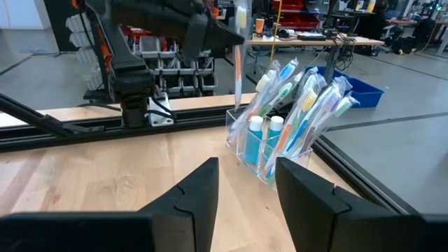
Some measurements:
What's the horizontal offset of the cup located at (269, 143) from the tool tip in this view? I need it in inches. Just about 2.6 in to the right.
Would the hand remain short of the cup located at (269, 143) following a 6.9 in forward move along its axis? Yes.
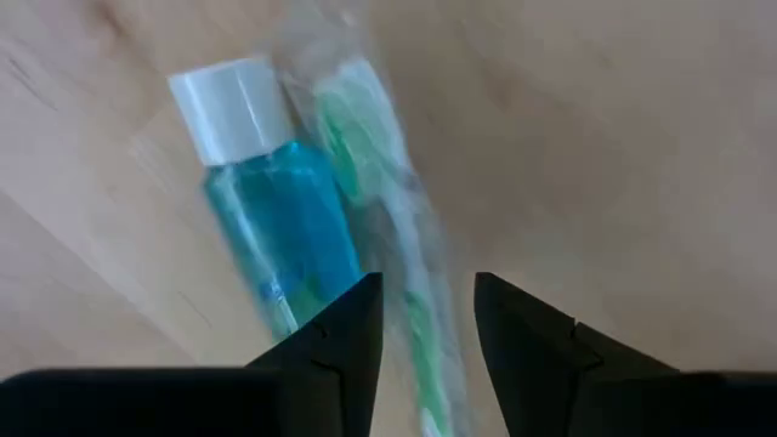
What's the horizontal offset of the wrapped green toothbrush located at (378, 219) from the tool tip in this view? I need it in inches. Just about 0.6 in to the left.
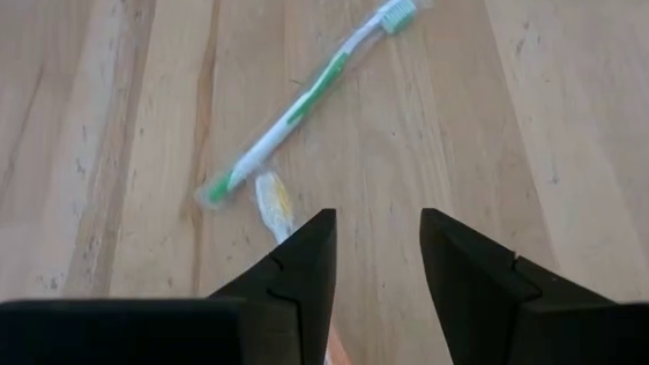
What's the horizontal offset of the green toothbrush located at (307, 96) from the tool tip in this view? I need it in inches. Just about 1.3 in to the left.
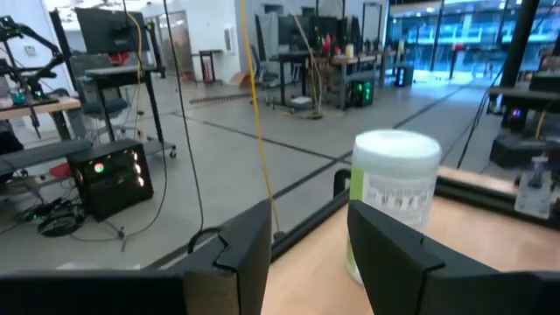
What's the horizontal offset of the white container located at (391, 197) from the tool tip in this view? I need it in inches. Just about 4.8 in to the right.
